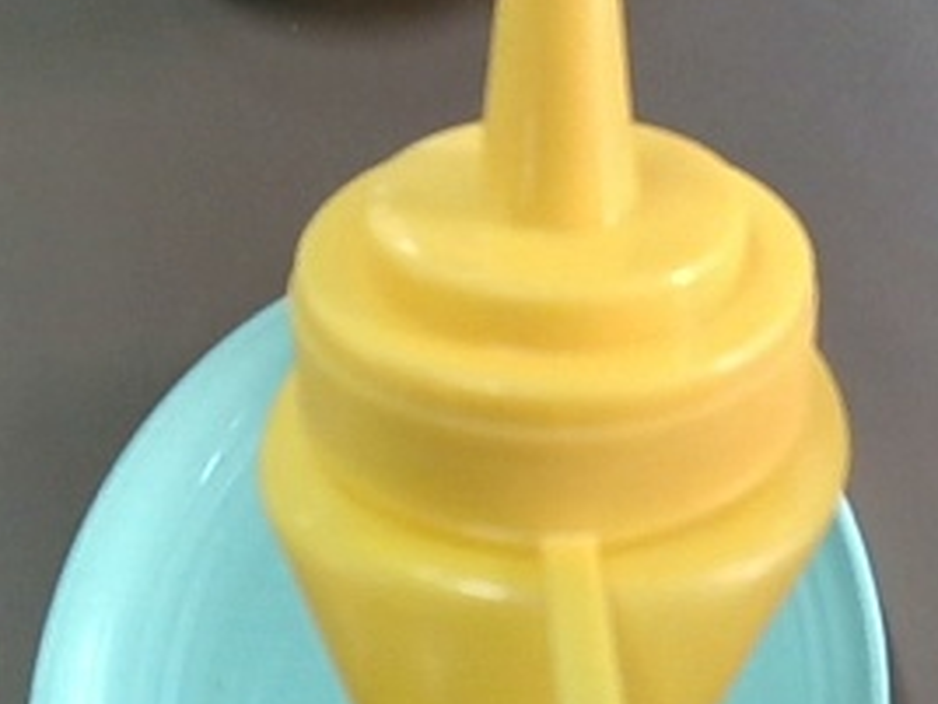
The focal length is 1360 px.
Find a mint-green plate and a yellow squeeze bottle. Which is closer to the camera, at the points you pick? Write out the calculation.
Mint-green plate: at (187, 702), depth ≈ 31.7 cm
Yellow squeeze bottle: at (554, 450), depth ≈ 8.3 cm
Comparison: 8.3 < 31.7
Closer: yellow squeeze bottle
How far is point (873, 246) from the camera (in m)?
0.31
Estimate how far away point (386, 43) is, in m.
0.37
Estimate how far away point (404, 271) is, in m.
0.09
